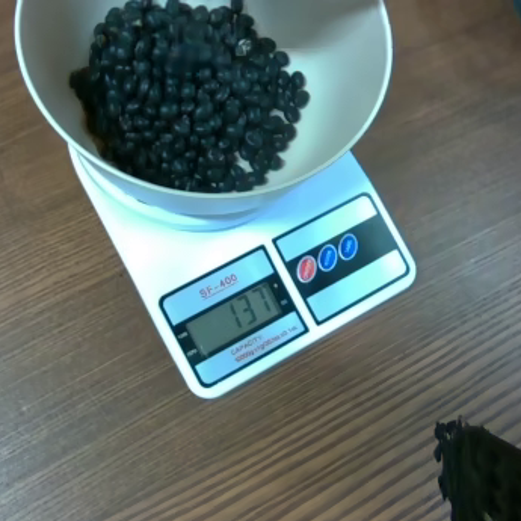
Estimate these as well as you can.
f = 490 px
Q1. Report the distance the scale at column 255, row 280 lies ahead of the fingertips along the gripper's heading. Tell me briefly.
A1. 17.6 centimetres forward.

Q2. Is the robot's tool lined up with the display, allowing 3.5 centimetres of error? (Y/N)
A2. N

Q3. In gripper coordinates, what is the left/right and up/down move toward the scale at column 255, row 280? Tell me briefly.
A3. Go 1.8 centimetres right and 5.3 centimetres down.

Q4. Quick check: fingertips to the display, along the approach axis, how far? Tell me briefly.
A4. Around 16.6 centimetres to go.

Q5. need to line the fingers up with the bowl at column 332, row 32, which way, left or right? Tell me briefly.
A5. Right, that's it.

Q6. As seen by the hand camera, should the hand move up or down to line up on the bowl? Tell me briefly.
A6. Up, in the image.

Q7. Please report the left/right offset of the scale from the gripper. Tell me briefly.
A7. 1.8 centimetres right, more or less.

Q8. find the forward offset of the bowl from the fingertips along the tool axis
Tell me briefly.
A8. Something like 22.2 centimetres.

